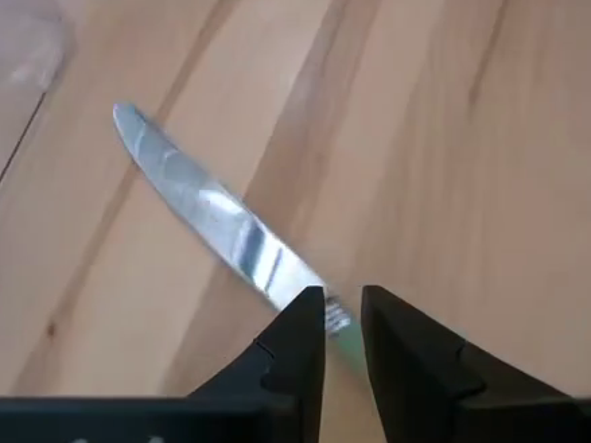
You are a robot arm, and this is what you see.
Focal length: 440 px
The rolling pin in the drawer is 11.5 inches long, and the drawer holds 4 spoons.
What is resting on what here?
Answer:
The knife is lying on the wooden surface.
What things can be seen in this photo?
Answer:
A knife with a shiny metal blade and a green handle, a wooden surface, black gripper fingers and a pale, see-through-looking item at the top-left edge.
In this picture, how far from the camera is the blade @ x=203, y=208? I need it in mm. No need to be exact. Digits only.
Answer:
148
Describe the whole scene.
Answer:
A knife with a silver blade and a green handle lies diagonally on a light wooden surface with darker streaks in its grain. The black fingers of a gripper reach in from the bottom and partly hide the handle. Something pale and see-through-looking is just visible in the top-left corner.
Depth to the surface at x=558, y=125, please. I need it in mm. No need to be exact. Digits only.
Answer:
165
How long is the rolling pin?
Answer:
11.5 inches
